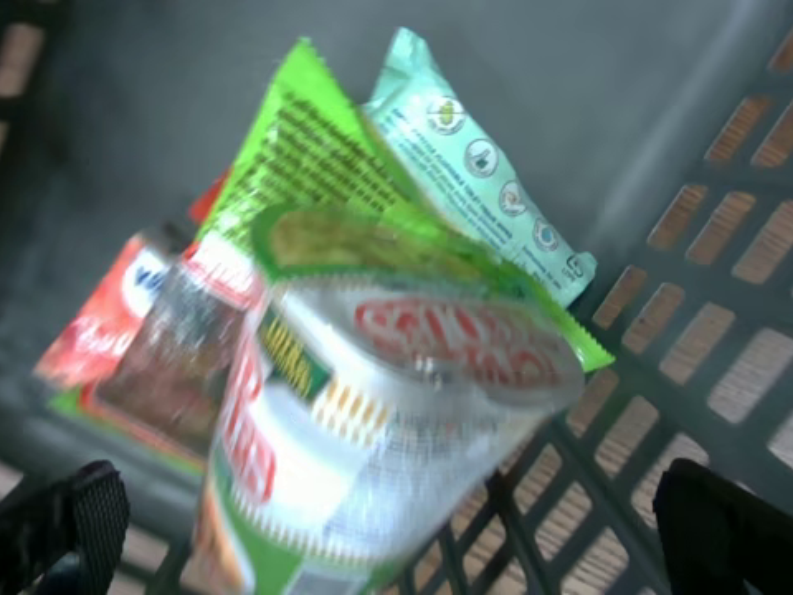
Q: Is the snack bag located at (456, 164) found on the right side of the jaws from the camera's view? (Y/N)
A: Y.
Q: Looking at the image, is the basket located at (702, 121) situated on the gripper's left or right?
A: Right.
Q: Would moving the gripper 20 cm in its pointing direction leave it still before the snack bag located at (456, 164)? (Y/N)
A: N.
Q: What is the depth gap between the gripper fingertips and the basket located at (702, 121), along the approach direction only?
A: Around 14 cm.
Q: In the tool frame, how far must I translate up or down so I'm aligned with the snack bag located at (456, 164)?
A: Up: 3 cm.
